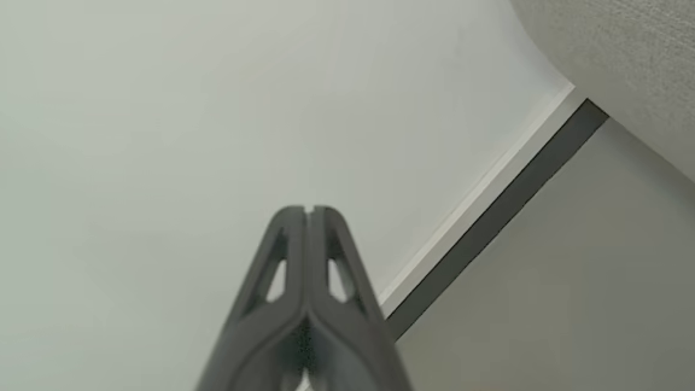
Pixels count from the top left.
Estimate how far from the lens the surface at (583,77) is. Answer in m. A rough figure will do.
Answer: 0.36
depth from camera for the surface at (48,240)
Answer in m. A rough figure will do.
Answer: 0.63
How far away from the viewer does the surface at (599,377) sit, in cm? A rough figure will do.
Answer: 57
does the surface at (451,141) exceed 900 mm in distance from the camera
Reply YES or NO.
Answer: NO
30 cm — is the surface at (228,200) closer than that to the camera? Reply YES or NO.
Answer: NO
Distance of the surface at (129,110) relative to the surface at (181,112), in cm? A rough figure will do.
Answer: 5
